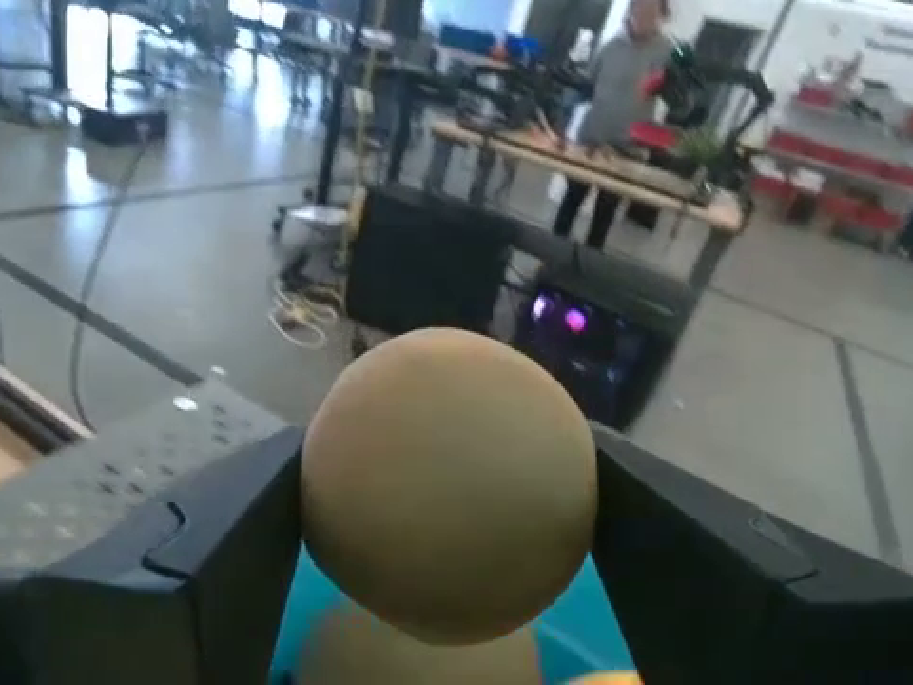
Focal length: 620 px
- Ignore everything else; how wide is the olive-brown oval fruit at (447,474)? Answer in cm. Digits only. Write "absent" for anything that's not in the picture.
= 4.3
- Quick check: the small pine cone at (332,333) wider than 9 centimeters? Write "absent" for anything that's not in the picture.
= absent
